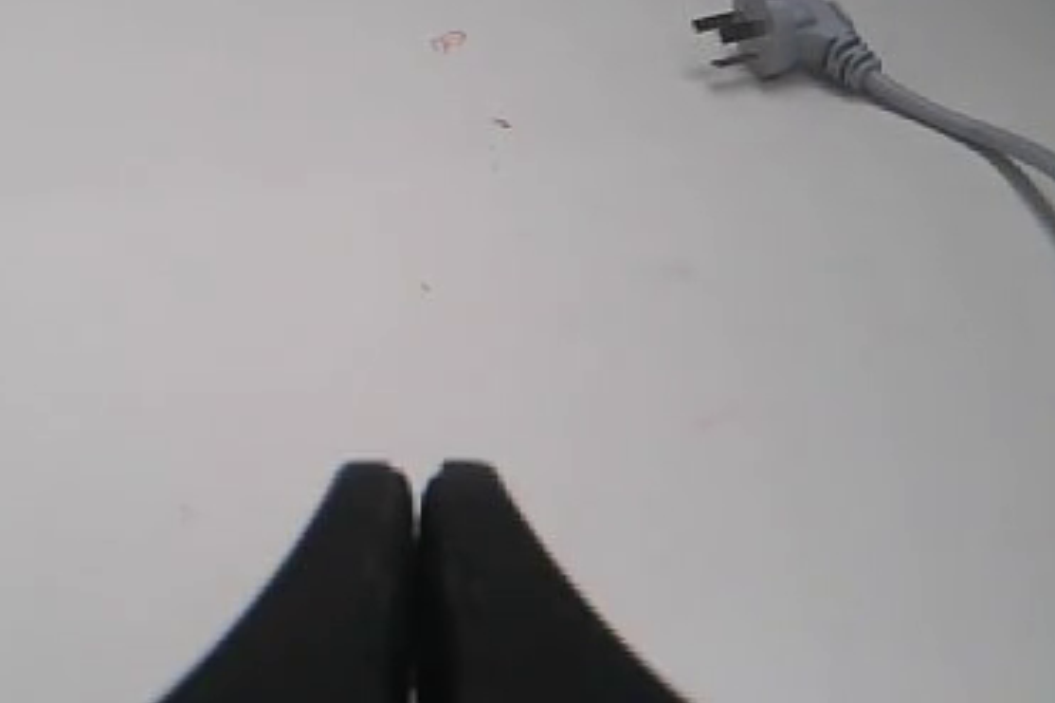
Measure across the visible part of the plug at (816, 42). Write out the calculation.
Actual size ~ 6.0 cm
Edges: (711, 14), (876, 58)
Size in pixels = sqrt((876 - 711)**2 + (58 - 14)**2) = 171 px
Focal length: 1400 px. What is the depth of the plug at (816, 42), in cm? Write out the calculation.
Distance from the camera = focal length * actual size / size in pixels = 1400 * 6.0 / 171 = 49.1 cm
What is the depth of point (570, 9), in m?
0.577
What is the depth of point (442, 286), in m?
0.431
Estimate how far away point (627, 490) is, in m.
0.357
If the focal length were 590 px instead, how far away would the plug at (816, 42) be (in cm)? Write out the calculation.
Distance from the camera = focal length * actual size / size in pixels = 590 * 6.0 / 171 = 20.7 cm
